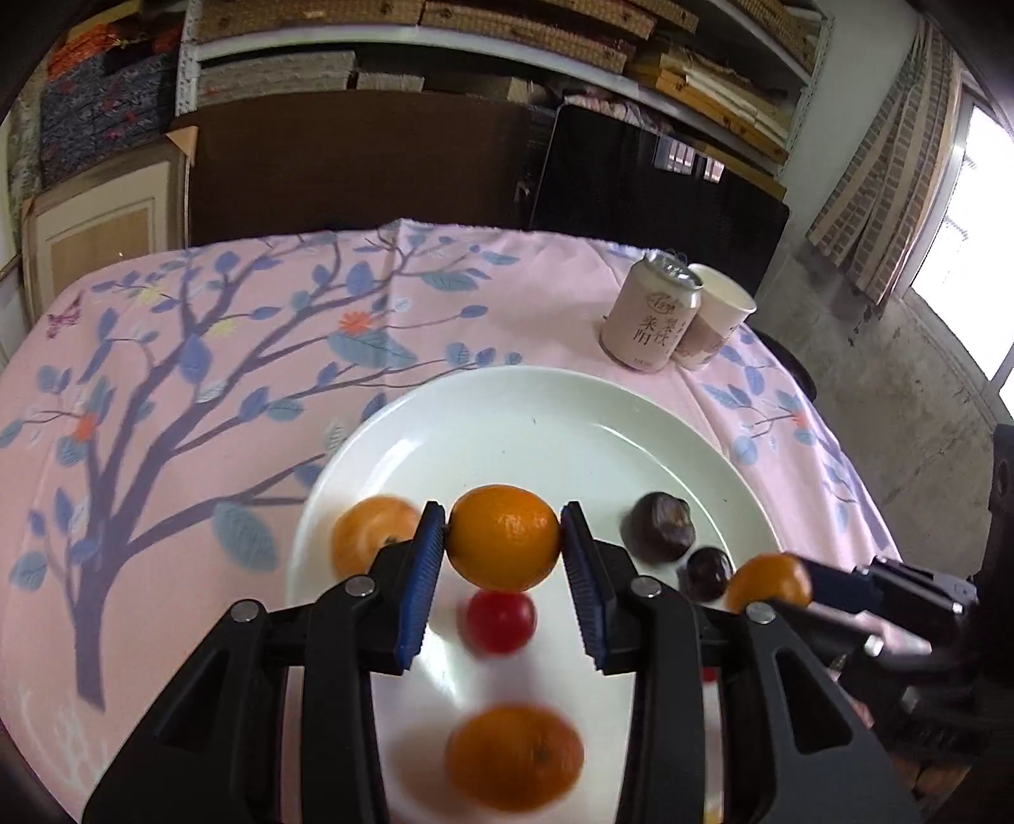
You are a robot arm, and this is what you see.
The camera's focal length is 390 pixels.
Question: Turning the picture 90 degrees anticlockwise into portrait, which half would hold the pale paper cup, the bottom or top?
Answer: top

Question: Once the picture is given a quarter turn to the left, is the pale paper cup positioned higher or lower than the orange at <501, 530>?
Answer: higher

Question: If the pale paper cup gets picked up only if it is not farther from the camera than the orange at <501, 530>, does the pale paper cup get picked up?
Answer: no

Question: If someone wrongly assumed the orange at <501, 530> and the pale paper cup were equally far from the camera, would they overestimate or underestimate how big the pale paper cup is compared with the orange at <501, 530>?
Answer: underestimate

